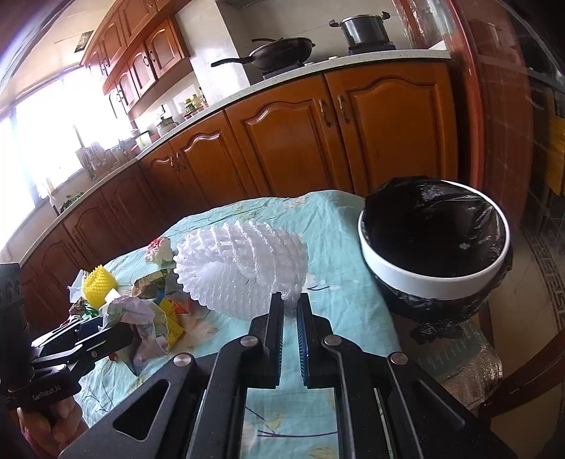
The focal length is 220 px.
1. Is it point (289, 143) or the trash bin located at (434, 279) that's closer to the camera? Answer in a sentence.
Of point (289, 143) and the trash bin located at (434, 279), the camera is closer to the trash bin located at (434, 279).
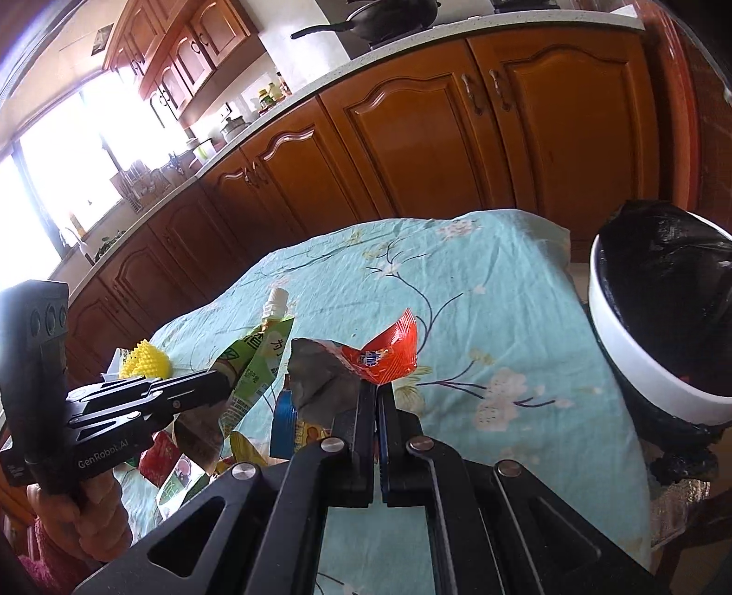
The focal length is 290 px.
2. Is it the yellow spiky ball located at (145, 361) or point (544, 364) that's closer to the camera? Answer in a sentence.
Of the yellow spiky ball located at (145, 361) and point (544, 364), the camera is closer to point (544, 364).
